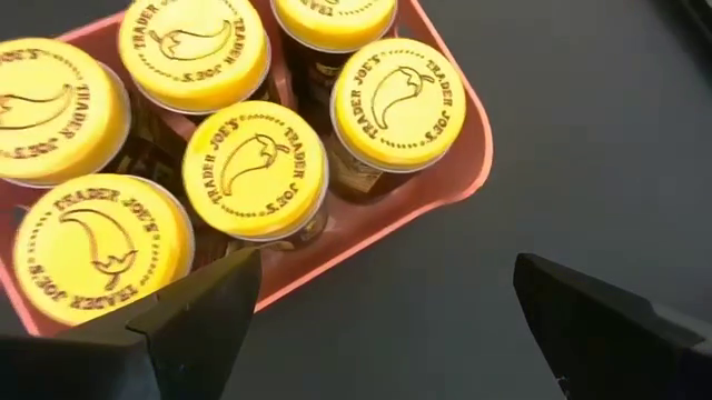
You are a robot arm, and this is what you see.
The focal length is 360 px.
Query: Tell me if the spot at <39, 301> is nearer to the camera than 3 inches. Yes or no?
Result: no
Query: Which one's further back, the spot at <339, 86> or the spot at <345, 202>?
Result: the spot at <345, 202>
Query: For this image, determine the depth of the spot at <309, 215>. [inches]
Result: 4.9 inches
